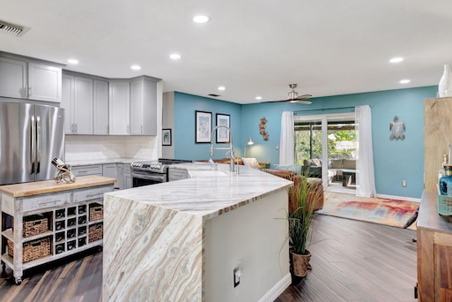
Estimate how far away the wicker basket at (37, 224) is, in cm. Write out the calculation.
Edge pixels: (22, 226), (49, 226)
Actual size ~ 24.3 cm
Apparent size = 49 - 22 = 27 px
Focal length ~ 280 px
Distance = focal length * actual size / apparent size = 280 * 24.3 / 27 = 252.0 cm
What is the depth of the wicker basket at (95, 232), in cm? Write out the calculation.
Edge pixels: (95, 223), (95, 241)
Actual size ~ 19.2 cm
Apparent size = 241 - 223 = 18 px
Distance = focal length * actual size / apparent size = 280 * 19.2 / 18 = 298.7 cm
